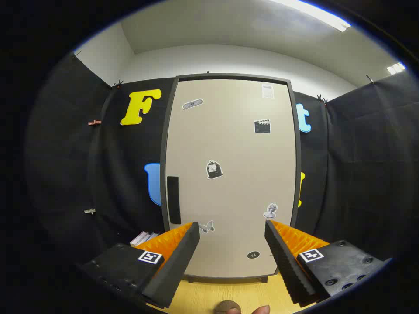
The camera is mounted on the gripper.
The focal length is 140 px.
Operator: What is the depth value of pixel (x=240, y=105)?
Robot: 38.4 cm
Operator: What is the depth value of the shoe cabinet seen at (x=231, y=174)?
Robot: 36.3 cm
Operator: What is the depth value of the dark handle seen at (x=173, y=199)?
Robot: 36.6 cm
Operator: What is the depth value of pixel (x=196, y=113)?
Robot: 39.6 cm
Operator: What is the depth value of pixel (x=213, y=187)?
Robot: 36.4 cm
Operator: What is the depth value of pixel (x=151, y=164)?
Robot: 81.4 cm
